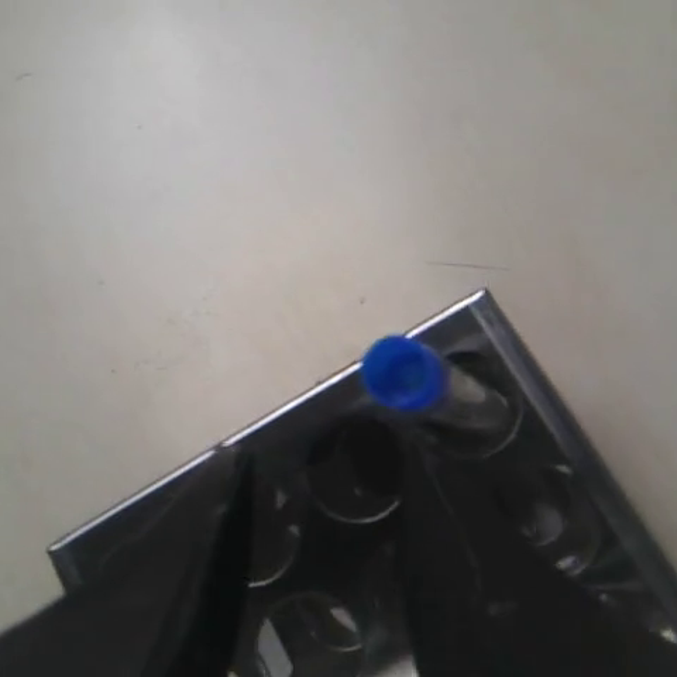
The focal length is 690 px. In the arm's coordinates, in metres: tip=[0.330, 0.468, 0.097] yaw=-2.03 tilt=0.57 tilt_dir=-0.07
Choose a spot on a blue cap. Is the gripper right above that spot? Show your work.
Blue cap: at (404, 373)
Spot straight below the gripper: (351, 485)
Offset right in the image ~ 0.014 m
Offset up in the image ~ 0.021 m
Image right, in the arm's axes = (cos(yaw), sin(yaw)) = (cos(-2.03), sin(-2.03)) = (-0.443, -0.896)
Image up, in the arm's axes = (-sin(yaw), cos(yaw)) = (0.896, -0.443)
Move = offset right * image right + offset up * image up = 0.014 * (-0.443, -0.896) + 0.021 * (0.896, -0.443) = (0.013, -0.022) m
Goal = tip + move = (0.330, 0.468) + (0.013, -0.022) = (0.343, 0.446) m
Length of the move = sqrt(0.013**2 + (-0.022)**2) = 0.026 m
Lined up (within 0.02 m)? 0.026 >= 0.02, so no
